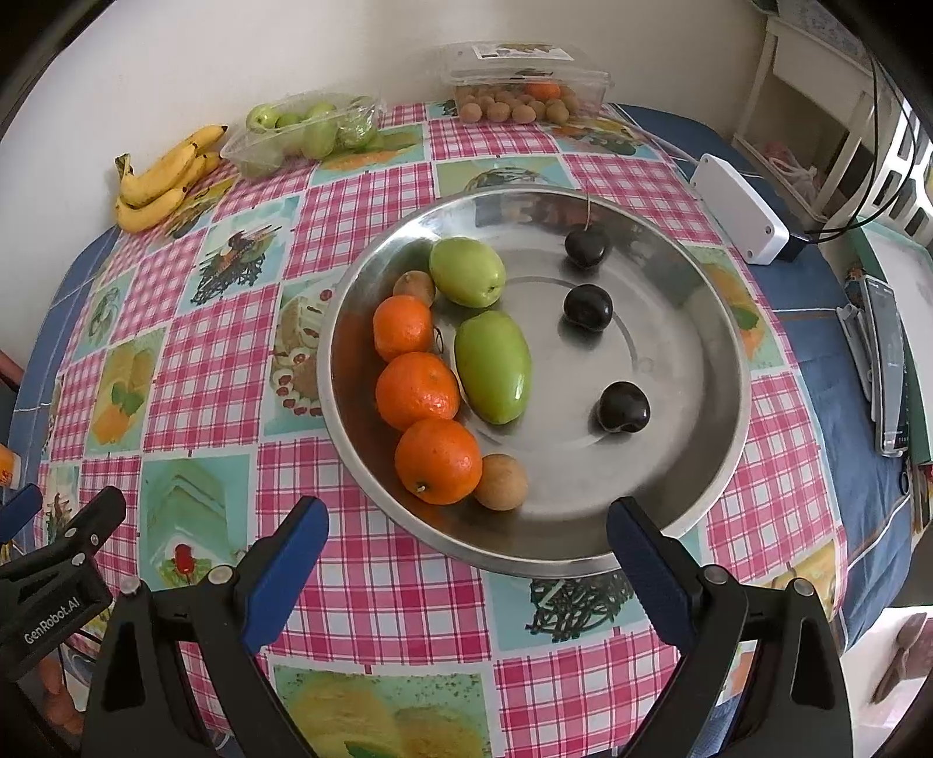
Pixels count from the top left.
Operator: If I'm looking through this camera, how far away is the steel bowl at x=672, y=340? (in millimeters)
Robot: ~189 mm
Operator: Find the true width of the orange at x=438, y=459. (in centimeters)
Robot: ~3.5 cm
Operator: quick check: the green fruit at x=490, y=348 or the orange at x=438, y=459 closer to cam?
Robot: the orange
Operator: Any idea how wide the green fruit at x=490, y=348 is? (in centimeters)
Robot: ~3.4 cm
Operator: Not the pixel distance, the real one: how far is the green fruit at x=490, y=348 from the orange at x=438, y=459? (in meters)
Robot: ~0.056 m
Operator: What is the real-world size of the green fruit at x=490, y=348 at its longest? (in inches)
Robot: ~2.0 in
